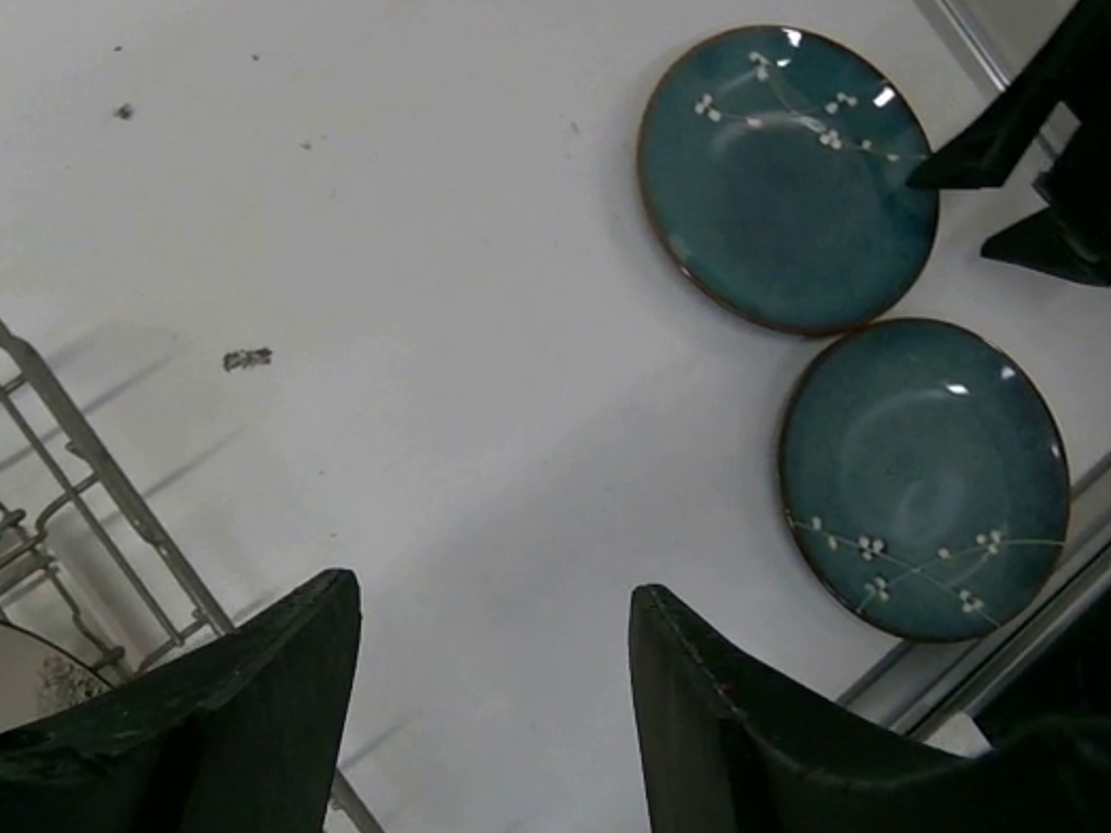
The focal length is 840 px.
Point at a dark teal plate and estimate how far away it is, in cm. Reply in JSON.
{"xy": [780, 154], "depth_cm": 56.7}
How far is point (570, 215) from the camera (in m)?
0.543
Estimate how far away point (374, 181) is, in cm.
52.2
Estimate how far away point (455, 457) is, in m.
0.508
